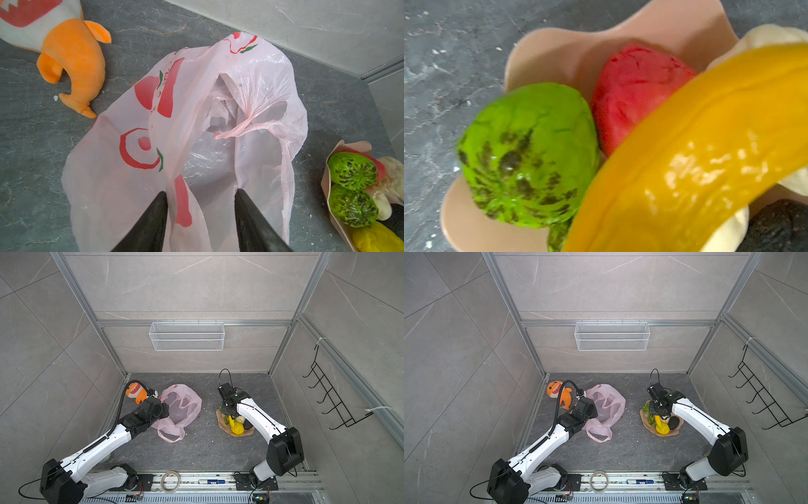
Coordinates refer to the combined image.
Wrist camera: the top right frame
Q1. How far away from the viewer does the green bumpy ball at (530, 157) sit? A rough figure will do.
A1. 11 cm, roughly.

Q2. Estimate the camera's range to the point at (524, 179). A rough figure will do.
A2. It's about 11 cm away.

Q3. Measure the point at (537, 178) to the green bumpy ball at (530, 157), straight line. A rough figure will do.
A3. About 1 cm apart.

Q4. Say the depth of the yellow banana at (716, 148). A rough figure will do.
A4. Approximately 5 cm.

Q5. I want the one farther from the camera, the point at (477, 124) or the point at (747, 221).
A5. The point at (747, 221) is deeper.

